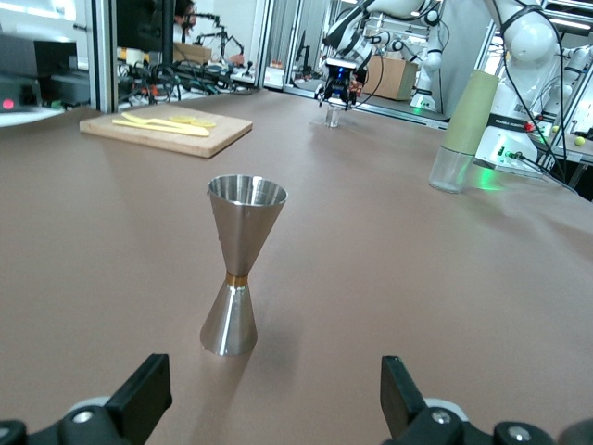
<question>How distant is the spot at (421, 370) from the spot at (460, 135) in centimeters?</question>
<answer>56.1</answer>
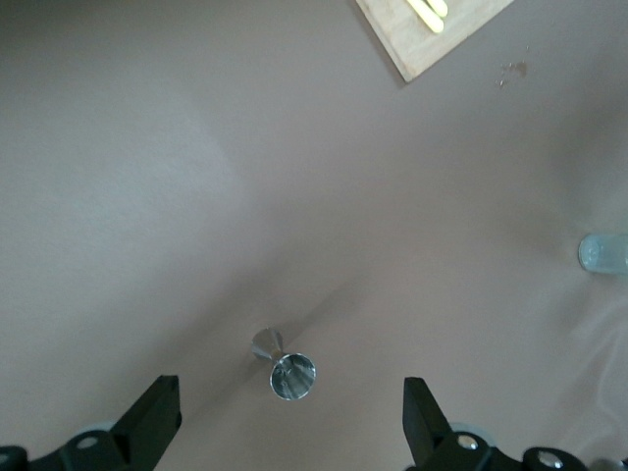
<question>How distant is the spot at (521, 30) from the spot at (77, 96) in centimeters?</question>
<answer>66.8</answer>
